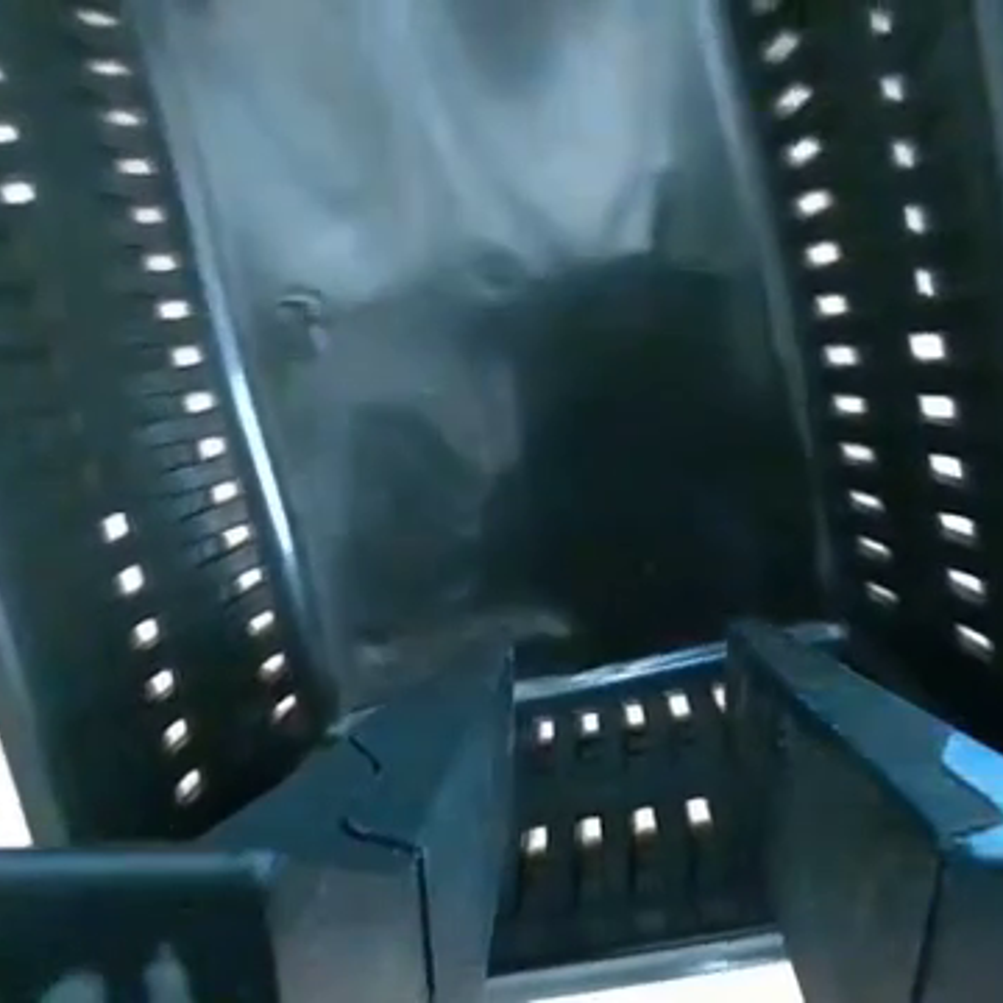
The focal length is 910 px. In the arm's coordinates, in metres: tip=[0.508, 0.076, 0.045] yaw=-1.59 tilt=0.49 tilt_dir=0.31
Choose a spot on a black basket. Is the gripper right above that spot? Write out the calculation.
Black basket: pixel (238, 511)
Going straight down, the gripper lands at: (650, 641)
Gap right in the picture: about -0.070 m
Gap up in the picture: about 0.022 m
Picture right, in the arm's axes = (cos(yaw), sin(yaw)) = (cos(-1.59), sin(-1.59)) = (-0.019, -1.000)
Picture up, in the arm's axes = (-sin(yaw), cos(yaw)) = (1.000, -0.019)
Move = gap right * picture right + gap up * picture up = -0.070 * (-0.019, -1.000) + 0.022 * (1.000, -0.019) = (0.023, 0.070) m
Target = tip + move = (0.508, 0.076) + (0.023, 0.070) = (0.531, 0.146) m
Distance to move = sqrt(0.023^2 + 0.070^2) = 0.074 m
Lined up (within 0.02 m)? 0.074 >= 0.02, so no
